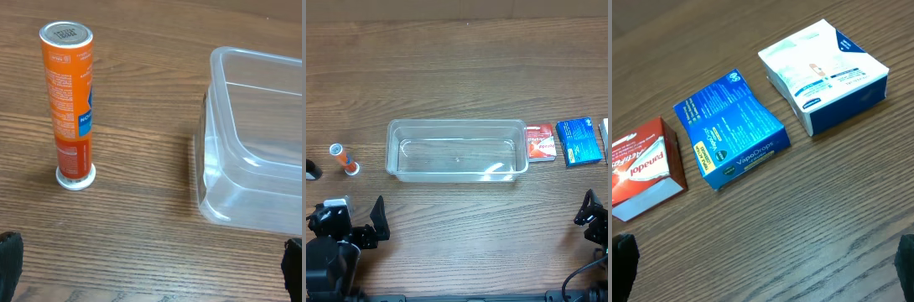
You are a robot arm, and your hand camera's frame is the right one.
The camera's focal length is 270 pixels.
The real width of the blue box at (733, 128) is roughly 0.075 metres.
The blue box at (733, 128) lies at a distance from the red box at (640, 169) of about 0.096 metres.
